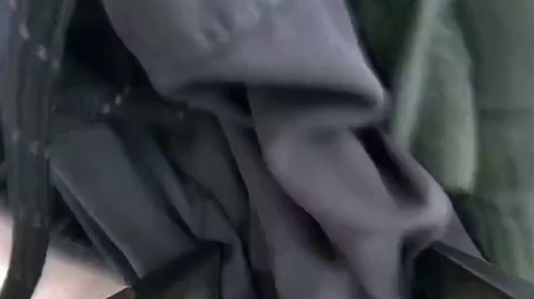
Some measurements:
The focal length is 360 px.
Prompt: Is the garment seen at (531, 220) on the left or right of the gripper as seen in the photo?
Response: Right.

